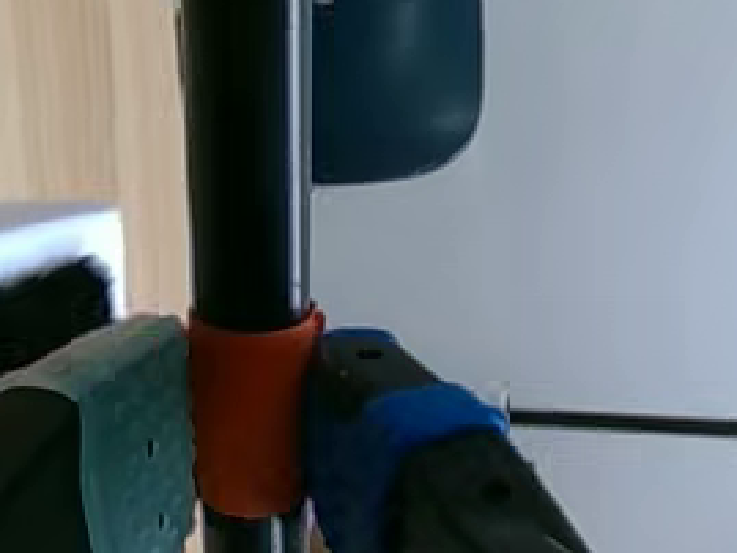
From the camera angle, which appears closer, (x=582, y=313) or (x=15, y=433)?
(x=15, y=433)

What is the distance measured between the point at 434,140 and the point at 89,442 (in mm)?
914

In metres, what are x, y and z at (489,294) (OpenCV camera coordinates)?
(0.181, 0.028, 1.621)

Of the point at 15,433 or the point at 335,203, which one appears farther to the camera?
the point at 335,203

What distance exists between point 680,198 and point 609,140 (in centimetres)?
13.0

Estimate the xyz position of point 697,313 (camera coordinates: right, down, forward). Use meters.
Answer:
(0.477, 0.054, 1.563)

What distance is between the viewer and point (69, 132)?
0.47 metres

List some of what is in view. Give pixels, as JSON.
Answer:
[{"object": "orange band", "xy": [256, 422]}]

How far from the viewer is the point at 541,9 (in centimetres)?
138.4

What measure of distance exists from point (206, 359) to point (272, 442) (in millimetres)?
12

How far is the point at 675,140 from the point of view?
1.44m

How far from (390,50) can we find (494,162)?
1.835ft

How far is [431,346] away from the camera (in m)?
1.70

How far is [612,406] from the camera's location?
1.69 meters

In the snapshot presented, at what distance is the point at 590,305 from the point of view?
159.7cm

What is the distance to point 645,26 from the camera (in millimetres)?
1368

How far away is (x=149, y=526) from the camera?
11.4cm

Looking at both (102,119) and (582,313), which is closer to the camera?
(102,119)
